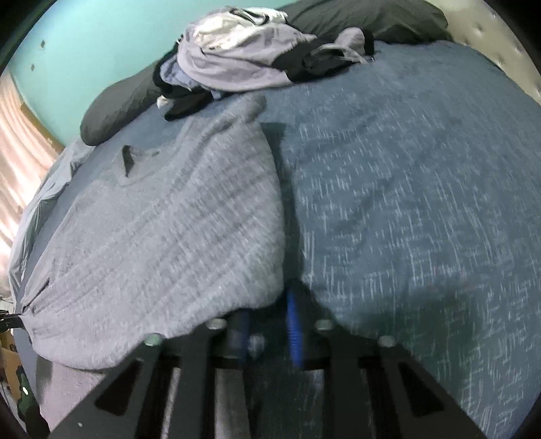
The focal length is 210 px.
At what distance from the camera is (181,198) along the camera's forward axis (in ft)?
0.545

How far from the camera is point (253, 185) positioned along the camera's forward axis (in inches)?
6.09

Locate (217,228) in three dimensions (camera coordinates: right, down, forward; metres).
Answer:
(-0.035, -0.003, 0.141)

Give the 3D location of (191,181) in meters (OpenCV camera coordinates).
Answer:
(-0.067, -0.045, 0.170)

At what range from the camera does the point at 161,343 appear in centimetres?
7.0

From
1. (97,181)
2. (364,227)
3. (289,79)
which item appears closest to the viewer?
(364,227)

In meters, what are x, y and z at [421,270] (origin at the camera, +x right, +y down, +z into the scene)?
(0.091, 0.023, 0.098)

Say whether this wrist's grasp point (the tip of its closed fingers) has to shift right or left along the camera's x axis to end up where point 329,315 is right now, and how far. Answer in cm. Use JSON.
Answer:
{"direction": "right", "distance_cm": 3.2}

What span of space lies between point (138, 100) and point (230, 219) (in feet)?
2.807

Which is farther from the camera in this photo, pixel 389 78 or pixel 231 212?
pixel 389 78

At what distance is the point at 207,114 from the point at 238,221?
31.1 centimetres

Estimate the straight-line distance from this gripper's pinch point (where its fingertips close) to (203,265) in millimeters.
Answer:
46

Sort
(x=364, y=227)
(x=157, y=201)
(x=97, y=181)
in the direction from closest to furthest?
1. (x=364, y=227)
2. (x=157, y=201)
3. (x=97, y=181)

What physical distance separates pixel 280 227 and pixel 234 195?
0.043 metres

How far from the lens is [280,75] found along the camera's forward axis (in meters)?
0.301

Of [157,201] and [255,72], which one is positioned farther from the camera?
[255,72]

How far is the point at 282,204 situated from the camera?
0.150m

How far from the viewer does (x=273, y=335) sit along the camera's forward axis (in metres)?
0.108

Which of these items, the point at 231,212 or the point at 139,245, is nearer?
the point at 231,212

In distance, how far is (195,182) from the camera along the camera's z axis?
164mm

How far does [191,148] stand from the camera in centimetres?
19.9

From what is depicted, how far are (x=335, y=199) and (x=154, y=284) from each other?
0.492ft

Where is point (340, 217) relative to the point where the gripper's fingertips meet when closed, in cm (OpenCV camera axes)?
(4.8, -4.7, 0.8)

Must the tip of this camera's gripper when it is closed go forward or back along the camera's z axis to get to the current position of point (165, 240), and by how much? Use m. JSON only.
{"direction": "forward", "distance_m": 0.025}

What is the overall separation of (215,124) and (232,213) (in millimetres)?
110

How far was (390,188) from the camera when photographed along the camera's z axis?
0.441 feet

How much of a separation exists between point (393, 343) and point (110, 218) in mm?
344
